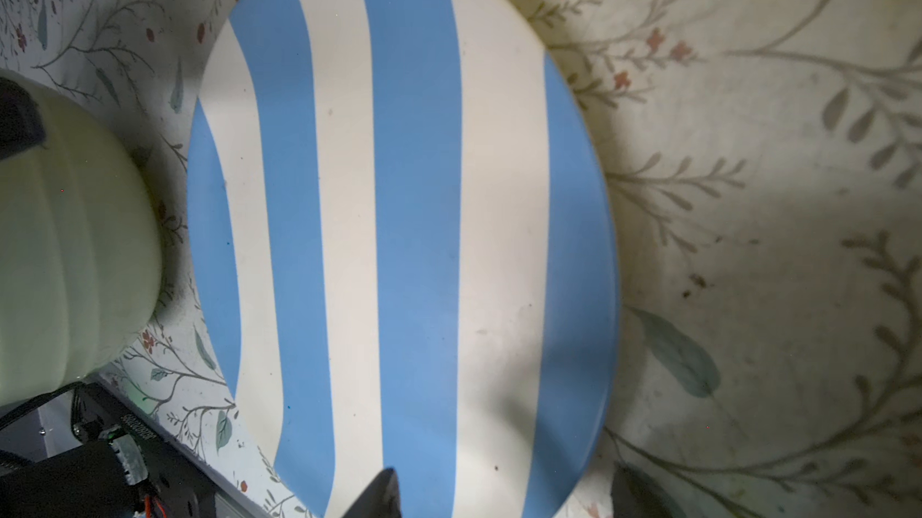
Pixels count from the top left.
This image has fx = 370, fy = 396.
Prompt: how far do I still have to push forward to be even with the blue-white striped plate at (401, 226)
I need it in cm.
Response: 5.6 cm

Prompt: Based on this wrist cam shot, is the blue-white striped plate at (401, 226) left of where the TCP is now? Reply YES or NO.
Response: YES

